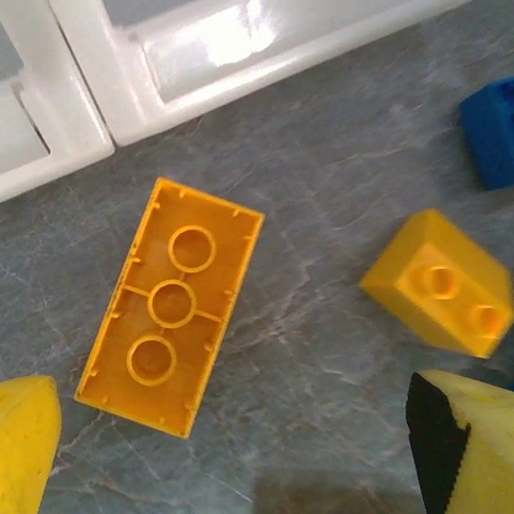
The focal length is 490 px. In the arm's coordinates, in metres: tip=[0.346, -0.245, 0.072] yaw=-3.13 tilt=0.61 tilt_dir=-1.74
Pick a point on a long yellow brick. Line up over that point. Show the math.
Long yellow brick: pixel (169, 308)
Going straight down, the gripper lands at: (214, 369)
Gap right in the picture ≈ -0.012 m
Gap up in the picture ≈ 0.016 m
Picture right, in the arm's axes = (cos(yaw), sin(yaw)) = (cos(-3.13), sin(-3.13)) = (-1.000, -0.012)
Picture up, in the arm's axes = (-sin(yaw), cos(yaw)) = (0.012, -1.000)
Move = gap right × picture right + gap up × picture up = -0.012 × (-1.000, -0.012) + 0.016 × (0.012, -1.000) = (0.012, -0.016) m
New position = tip + move = (0.346, -0.245) + (0.012, -0.016) = (0.358, -0.261) m
Distance to move = √(0.012² + (-0.016)²) = 0.02000 m
Already lined up (within 0.02 m)? 0.02000 ≥ 0.02, so no
